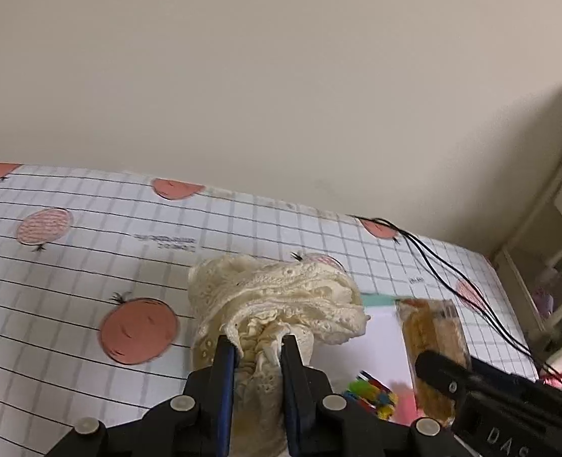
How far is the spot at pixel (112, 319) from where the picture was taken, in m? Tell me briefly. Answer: I'd estimate 0.232 meters.
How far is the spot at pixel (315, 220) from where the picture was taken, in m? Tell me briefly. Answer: I'd estimate 0.416 meters.
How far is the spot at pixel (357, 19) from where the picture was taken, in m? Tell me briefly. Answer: I'd estimate 0.323 meters.
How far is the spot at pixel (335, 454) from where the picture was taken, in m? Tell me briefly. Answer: I'd estimate 0.061 meters.
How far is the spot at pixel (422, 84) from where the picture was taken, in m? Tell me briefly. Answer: I'd estimate 0.376 meters.
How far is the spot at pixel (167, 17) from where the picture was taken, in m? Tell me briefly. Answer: I'd estimate 0.305 meters.
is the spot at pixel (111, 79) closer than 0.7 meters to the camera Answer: yes
